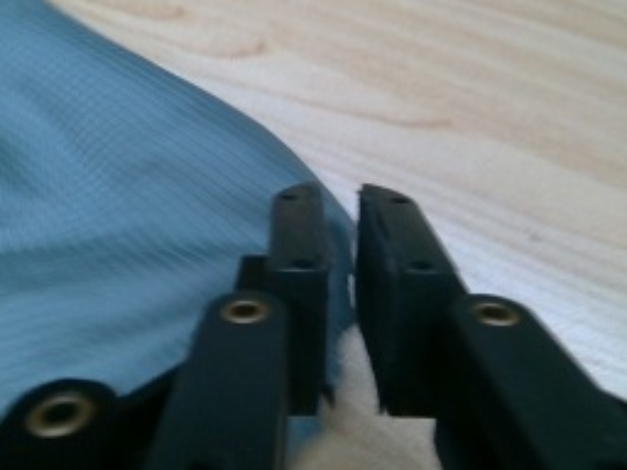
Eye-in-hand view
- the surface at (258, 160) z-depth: 15.0cm
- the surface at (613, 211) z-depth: 15.3cm
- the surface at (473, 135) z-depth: 16.2cm
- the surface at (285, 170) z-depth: 14.9cm
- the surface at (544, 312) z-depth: 14.1cm
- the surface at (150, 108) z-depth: 15.8cm
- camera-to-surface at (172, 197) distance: 14.6cm
